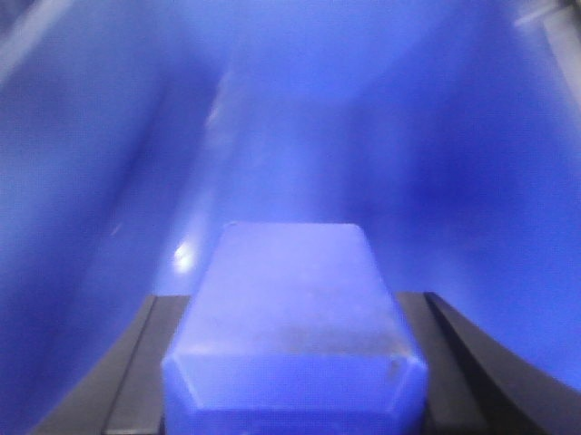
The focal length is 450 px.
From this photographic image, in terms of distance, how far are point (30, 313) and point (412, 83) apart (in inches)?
15.90

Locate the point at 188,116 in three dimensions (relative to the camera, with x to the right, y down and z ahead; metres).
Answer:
(-0.109, -0.094, 0.484)

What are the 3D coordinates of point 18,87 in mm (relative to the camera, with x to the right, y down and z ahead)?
(-157, -67, 262)

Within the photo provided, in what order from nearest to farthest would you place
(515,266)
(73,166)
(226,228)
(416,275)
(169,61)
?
(226,228) → (515,266) → (73,166) → (416,275) → (169,61)

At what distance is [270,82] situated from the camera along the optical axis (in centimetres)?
49.3

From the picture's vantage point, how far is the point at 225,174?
0.436 metres

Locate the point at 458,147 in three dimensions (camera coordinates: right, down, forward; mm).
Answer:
(162, -54, 432)

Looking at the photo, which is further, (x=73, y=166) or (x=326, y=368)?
(x=73, y=166)

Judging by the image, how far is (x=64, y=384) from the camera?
1.022 ft

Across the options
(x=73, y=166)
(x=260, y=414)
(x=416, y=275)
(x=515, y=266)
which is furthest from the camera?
(x=416, y=275)

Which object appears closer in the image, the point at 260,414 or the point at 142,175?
the point at 260,414

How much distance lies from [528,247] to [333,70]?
0.277 metres

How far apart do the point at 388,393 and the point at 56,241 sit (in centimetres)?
30.6

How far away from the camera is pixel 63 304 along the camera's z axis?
1.089 ft

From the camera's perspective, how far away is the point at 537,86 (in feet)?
1.001

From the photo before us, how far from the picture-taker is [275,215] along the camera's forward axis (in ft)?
1.339

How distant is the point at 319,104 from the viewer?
0.503m

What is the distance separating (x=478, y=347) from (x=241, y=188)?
1.160 ft

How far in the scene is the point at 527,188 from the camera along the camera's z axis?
0.976 feet

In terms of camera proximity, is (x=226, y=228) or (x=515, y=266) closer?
(x=226, y=228)

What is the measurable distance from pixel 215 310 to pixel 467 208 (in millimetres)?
353

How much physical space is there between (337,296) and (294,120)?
42.3cm

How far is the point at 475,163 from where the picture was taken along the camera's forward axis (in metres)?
0.389
